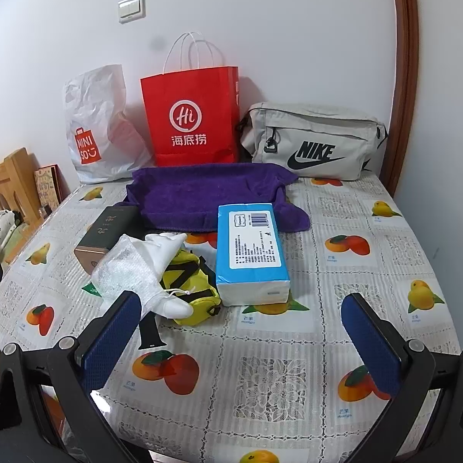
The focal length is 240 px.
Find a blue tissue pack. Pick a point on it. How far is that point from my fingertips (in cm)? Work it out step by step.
Where the fingertips would meet: pixel (243, 290), depth ~ 12.9 cm
Blue tissue pack: pixel (250, 252), depth ~ 30.6 cm
Ahead = object depth - fingertip depth = 30.6 - 12.9 = 17.7 cm
Right of the fingertips ~ 1.0 cm
Down from the fingertips ~ -0.2 cm
Straight-line distance = sqrt(ahead**2 + right**2 + down**2) = sqrt(17.7**2 + 1.0**2 + (-0.2)**2) = 17.7 cm
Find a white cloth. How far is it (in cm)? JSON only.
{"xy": [164, 248], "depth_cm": 29.4}
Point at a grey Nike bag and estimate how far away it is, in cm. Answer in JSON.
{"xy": [313, 141], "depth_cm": 52.4}
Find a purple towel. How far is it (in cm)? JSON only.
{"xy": [206, 195], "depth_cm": 52.0}
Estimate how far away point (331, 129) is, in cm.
51.8
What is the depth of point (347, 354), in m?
0.239
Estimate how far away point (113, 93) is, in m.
0.459
